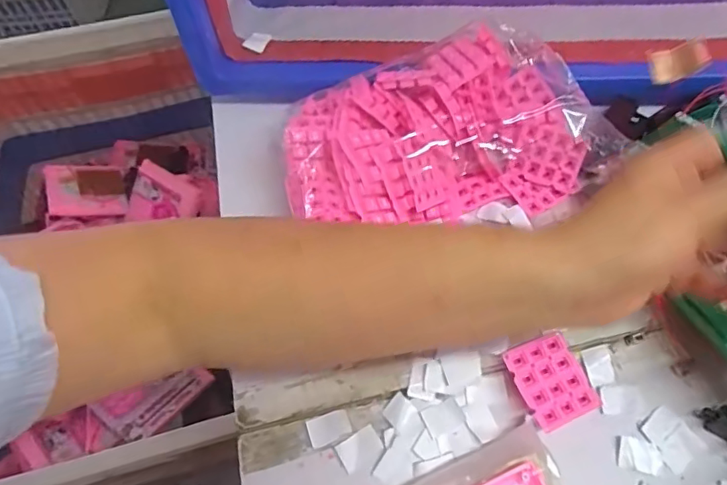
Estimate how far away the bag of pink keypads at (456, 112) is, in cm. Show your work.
Edge pixels: (285, 128), (588, 112)
Actual size ≈ 26.4 cm
Apparent size = sqrt((588 - 285)^2 + (128 - 112)^2) = 303 px
Focal length ≈ 530 px
Distance from the camera = focal length * actual size / apparent size = 530 * 26.4 / 303 = 46.2 cm
